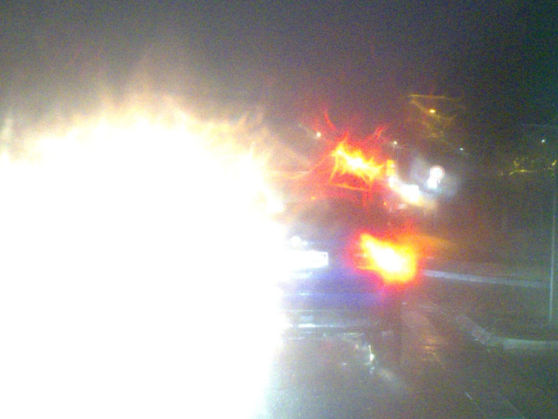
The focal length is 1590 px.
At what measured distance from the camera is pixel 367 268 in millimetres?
12360

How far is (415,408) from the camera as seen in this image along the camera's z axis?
1212 cm

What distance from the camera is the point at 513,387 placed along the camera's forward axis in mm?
12274

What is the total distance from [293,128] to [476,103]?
53549 millimetres

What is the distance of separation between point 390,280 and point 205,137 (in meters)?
1.81

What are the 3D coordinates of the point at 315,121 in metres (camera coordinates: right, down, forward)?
(0.28, -0.68, 12.33)

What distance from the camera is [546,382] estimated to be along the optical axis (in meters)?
12.6

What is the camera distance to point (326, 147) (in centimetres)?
1239

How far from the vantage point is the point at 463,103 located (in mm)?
65323

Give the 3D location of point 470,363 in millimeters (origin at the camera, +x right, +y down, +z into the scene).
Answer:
(1456, 1165, 12053)

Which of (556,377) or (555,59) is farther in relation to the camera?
(555,59)

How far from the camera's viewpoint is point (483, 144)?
214 ft

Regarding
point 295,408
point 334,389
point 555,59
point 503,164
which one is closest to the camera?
point 295,408

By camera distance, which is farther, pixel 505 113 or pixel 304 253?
pixel 505 113

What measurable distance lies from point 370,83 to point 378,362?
7.05 feet

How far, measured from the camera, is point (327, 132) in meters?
12.3

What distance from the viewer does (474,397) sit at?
38.4ft

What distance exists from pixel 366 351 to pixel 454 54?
53.7 meters

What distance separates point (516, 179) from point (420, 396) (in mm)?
53919

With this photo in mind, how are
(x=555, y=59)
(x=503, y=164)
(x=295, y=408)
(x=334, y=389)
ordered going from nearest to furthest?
(x=295, y=408), (x=334, y=389), (x=555, y=59), (x=503, y=164)

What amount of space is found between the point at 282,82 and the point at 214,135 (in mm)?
669

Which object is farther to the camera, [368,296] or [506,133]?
[506,133]

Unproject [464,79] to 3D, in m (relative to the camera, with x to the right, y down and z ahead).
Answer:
(7.61, -5.31, 65.19)
